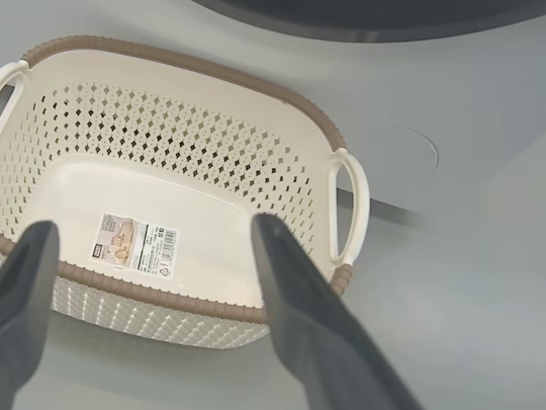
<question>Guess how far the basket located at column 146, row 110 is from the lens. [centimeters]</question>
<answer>Approximately 44.7 cm</answer>
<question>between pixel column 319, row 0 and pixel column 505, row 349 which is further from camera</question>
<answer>Pixel column 505, row 349</answer>
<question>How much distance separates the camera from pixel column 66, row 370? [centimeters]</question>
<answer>Approximately 38.7 cm</answer>
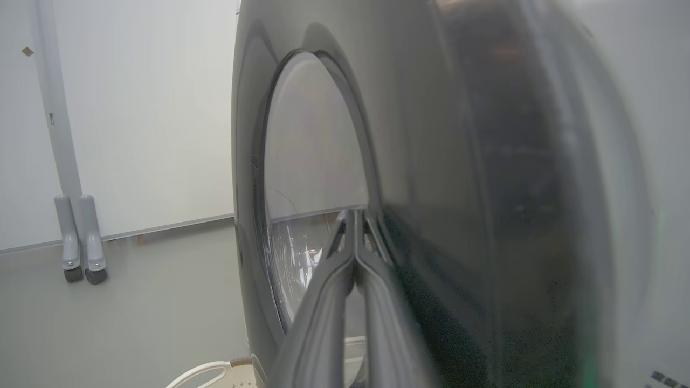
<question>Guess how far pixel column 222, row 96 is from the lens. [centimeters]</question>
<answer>Approximately 95.0 cm</answer>
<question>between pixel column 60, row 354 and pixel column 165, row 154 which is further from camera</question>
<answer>Pixel column 165, row 154</answer>
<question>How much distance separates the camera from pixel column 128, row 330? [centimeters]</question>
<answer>Approximately 61.7 cm</answer>
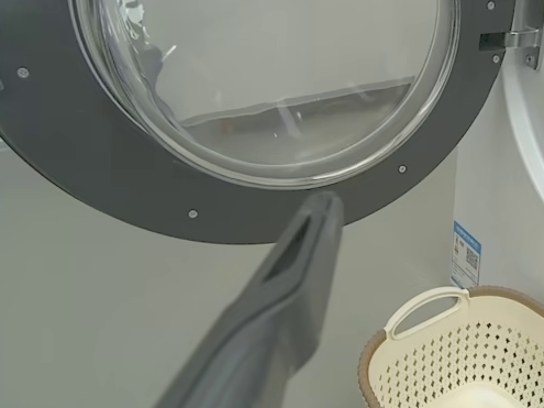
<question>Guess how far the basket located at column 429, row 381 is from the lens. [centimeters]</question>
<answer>Approximately 59.6 cm</answer>
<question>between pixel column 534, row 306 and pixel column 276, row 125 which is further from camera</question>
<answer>Pixel column 534, row 306</answer>
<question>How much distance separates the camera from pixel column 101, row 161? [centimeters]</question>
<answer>Approximately 45.5 cm</answer>
